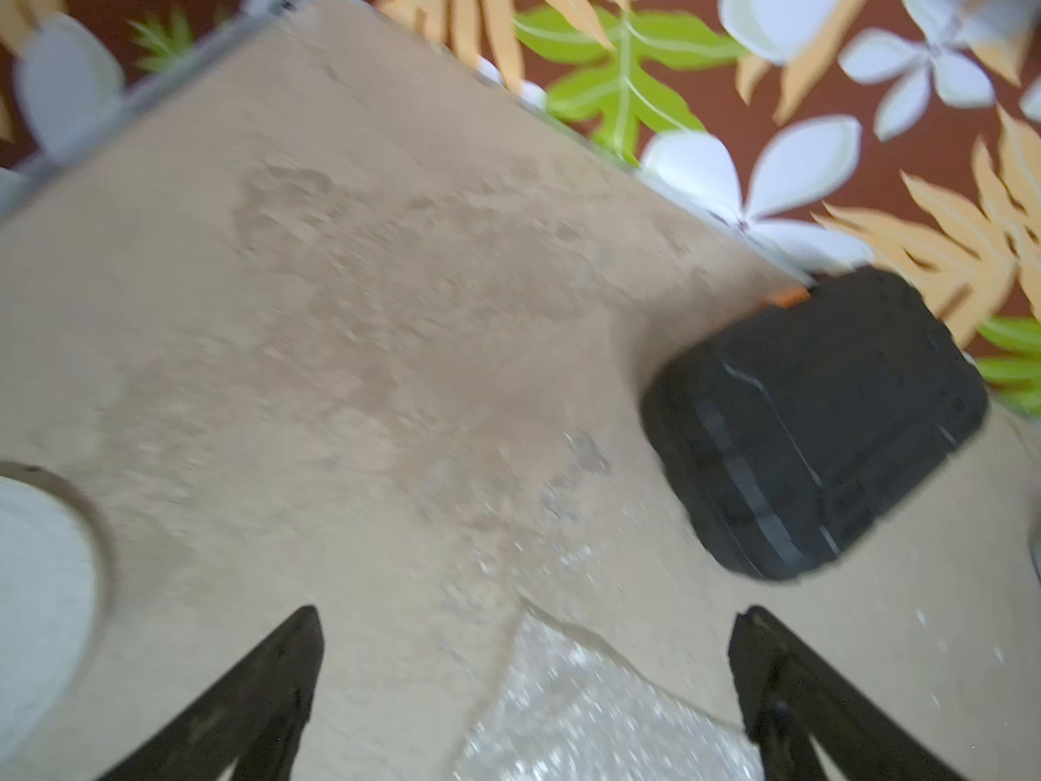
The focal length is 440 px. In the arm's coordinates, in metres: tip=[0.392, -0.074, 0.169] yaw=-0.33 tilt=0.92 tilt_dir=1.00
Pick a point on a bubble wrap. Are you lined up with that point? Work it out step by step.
Bubble wrap: pixel (584, 711)
Spot straight below the gripper: (444, 610)
Error right in the image: about 0.078 m
Error up in the image: about -0.047 m
Image right, in the arm's axes = (cos(yaw), sin(yaw)) = (cos(-0.33), sin(-0.33)) = (0.946, -0.324)
Image up, in the arm's axes = (-sin(yaw), cos(yaw)) = (0.324, 0.946)
Move = error right * image right + error up * image up = 0.078 * (0.946, -0.324) + (-0.047) * (0.324, 0.946) = (0.059, -0.070) m
Goal = tip + move = (0.392, -0.074) + (0.059, -0.070) = (0.451, -0.144) m
Length of the move = sqrt(0.059^2 + (-0.070)^2) = 0.092 m
Lined up (within 0.02 m)? 0.092 >= 0.02, so no
